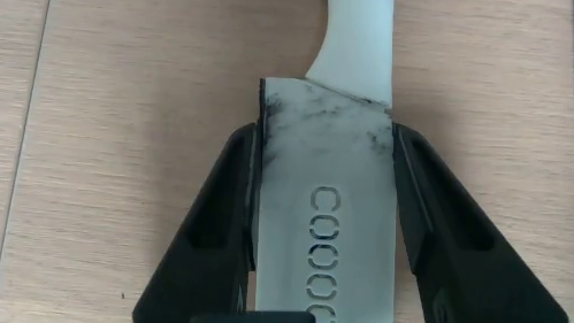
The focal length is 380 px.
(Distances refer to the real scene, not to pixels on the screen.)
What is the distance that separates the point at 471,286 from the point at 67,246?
5.51 inches

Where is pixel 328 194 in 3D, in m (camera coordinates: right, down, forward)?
(0.013, 0.011, 0.120)

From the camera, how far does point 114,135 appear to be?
151mm

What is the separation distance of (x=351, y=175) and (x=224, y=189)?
0.142 feet

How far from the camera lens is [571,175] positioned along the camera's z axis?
0.149 metres

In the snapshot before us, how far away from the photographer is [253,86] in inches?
5.99

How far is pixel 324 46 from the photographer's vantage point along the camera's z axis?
133mm

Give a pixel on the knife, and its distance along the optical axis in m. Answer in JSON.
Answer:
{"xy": [328, 204], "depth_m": 0.120}

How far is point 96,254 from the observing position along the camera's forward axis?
14.6 centimetres

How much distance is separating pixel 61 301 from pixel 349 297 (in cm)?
10.7

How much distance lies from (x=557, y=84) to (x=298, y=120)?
0.378ft

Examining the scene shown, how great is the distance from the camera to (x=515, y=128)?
15.1 centimetres

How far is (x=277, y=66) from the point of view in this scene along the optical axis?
15.3 centimetres

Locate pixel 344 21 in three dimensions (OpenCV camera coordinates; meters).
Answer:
(0.020, -0.050, 0.131)

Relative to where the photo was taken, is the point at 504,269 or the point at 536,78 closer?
the point at 504,269

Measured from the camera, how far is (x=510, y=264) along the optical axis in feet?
0.247

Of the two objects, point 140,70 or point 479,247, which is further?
point 140,70

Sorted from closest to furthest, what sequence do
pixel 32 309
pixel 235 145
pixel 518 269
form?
pixel 518 269 → pixel 235 145 → pixel 32 309
